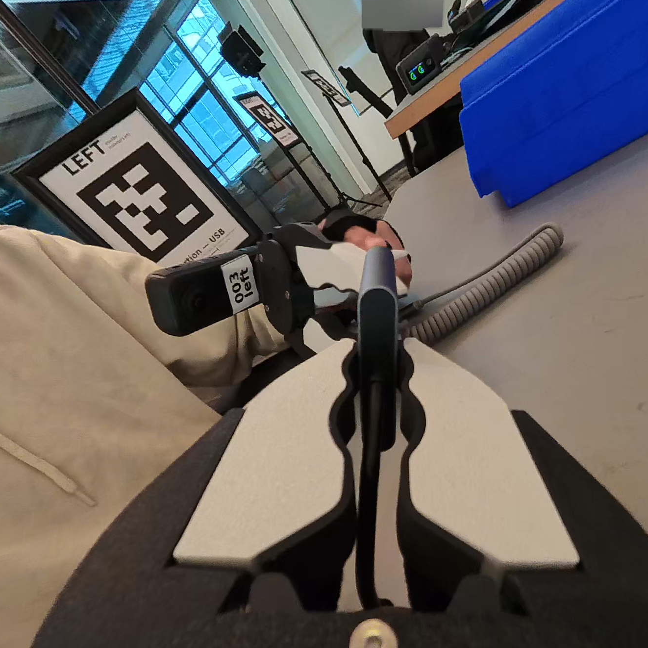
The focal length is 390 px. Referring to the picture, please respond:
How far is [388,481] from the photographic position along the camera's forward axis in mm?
215

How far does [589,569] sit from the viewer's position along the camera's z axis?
0.052m

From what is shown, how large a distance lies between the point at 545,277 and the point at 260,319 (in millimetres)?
339

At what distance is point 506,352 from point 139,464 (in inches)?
14.68

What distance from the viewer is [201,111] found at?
5067mm

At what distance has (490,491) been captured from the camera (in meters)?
0.067

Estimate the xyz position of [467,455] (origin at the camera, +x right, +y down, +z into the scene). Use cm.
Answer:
(3.0, 2.8, 7.5)

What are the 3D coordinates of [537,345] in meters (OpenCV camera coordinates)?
(0.129, 0.014, 0.219)

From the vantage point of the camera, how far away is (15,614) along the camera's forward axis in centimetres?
30.1

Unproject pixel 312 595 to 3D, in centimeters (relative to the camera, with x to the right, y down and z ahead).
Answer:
(-0.4, 13.2, 17.8)

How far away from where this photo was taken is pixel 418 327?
302 mm

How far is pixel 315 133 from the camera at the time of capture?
494.2 cm

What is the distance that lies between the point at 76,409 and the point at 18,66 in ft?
14.373

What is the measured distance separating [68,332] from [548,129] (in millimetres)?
495

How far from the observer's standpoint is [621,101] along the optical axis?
311mm

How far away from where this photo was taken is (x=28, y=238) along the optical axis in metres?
0.480

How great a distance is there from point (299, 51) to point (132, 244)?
16.187ft
